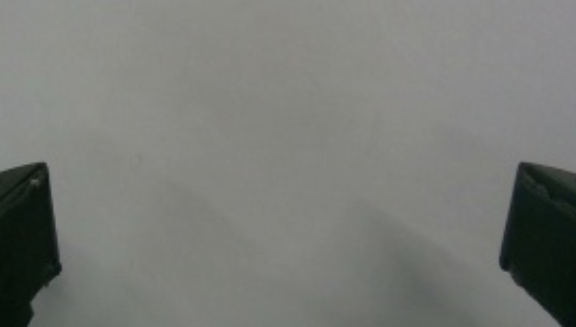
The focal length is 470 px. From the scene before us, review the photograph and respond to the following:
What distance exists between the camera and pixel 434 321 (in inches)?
5.06

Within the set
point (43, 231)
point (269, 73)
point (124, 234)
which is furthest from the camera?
point (269, 73)

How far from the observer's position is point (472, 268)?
0.135 m

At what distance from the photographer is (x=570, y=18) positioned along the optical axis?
0.166 meters

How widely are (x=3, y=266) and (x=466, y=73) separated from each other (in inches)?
5.43

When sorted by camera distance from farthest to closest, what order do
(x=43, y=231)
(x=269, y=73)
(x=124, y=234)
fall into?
(x=269, y=73) → (x=124, y=234) → (x=43, y=231)

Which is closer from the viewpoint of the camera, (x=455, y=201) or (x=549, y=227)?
(x=549, y=227)

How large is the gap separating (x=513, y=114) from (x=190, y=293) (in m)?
0.111

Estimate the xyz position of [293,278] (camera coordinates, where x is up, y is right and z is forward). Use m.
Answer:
(-0.030, 0.001, 0.125)

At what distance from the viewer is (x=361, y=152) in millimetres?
139

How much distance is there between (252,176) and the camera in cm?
13.0

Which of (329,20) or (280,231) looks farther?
(329,20)

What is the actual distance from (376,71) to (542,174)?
71 millimetres

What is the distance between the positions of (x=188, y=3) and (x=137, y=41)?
21 millimetres

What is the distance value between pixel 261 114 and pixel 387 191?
4.2cm

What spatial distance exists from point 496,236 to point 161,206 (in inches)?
3.73

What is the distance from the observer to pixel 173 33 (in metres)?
0.138

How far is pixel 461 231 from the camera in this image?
13.8 centimetres

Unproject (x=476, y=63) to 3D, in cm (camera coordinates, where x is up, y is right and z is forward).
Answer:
(3.2, 5.9, 15.3)

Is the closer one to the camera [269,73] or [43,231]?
[43,231]

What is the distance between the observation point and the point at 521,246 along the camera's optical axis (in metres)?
0.088

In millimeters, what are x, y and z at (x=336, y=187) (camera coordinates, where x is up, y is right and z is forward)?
(-7, 13, 134)

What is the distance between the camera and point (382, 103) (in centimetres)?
14.5
